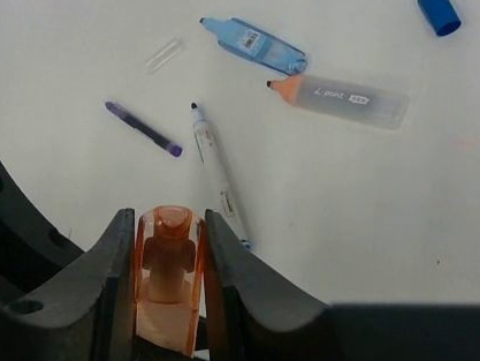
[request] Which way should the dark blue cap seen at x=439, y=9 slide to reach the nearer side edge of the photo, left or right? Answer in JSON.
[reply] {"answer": "right"}
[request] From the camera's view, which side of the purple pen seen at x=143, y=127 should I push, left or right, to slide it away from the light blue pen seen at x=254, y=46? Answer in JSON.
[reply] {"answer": "right"}
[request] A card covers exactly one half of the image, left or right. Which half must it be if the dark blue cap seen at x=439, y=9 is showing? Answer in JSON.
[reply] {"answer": "left"}
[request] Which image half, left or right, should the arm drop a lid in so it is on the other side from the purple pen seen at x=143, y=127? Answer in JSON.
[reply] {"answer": "right"}
